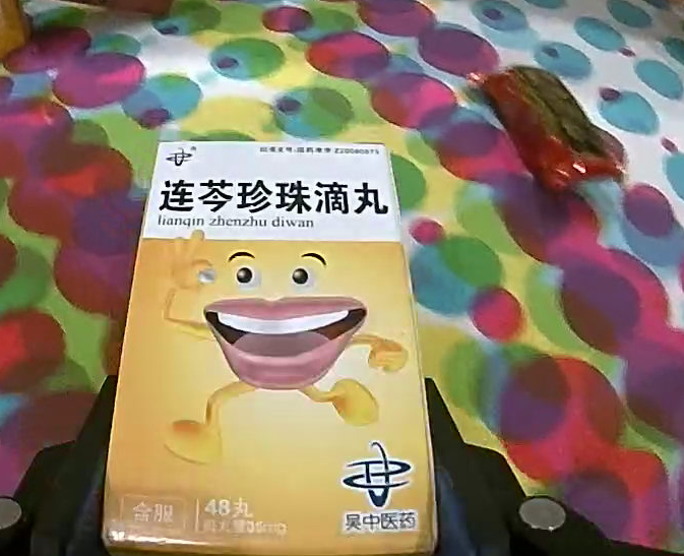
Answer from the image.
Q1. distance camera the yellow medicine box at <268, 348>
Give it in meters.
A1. 0.104 meters

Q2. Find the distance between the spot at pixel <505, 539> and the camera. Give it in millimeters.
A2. 77 millimeters

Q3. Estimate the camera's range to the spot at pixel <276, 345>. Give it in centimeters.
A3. 10.4 centimeters

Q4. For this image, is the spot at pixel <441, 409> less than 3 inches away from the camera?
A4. no

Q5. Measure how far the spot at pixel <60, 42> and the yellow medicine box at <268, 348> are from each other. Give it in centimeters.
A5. 15.9 centimeters

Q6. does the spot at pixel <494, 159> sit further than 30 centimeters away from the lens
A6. no

